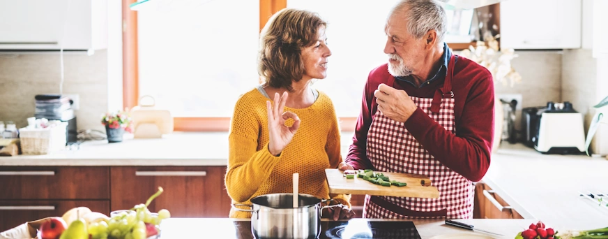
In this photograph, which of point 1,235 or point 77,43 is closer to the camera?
point 1,235

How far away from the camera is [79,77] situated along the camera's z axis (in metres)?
3.36

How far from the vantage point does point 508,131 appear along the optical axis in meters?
3.29

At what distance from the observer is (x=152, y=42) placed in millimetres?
3574

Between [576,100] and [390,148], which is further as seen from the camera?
[576,100]

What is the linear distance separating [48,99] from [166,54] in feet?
2.44

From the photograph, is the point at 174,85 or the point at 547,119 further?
the point at 174,85

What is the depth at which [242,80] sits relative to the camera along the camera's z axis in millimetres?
3572

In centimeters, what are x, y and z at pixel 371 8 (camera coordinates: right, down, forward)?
(41, -66, 349)

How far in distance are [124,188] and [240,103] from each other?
4.11 ft

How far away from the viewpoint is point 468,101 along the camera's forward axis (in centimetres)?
186

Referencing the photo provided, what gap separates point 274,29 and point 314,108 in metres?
0.30

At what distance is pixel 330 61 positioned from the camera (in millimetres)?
3525

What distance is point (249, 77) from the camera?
3.56 meters

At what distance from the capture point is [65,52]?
3.25 meters

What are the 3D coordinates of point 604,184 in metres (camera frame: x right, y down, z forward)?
(1.18, 0.26, 2.30)

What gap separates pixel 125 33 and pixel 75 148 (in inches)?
32.2

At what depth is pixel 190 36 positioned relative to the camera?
355cm

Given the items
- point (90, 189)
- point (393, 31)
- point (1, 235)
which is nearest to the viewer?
point (1, 235)

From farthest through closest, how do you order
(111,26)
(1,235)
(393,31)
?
(111,26) > (393,31) > (1,235)

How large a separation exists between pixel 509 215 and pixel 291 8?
3.84 feet

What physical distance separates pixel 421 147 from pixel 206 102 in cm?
196

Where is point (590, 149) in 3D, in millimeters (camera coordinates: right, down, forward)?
(1449, 150, 2959)
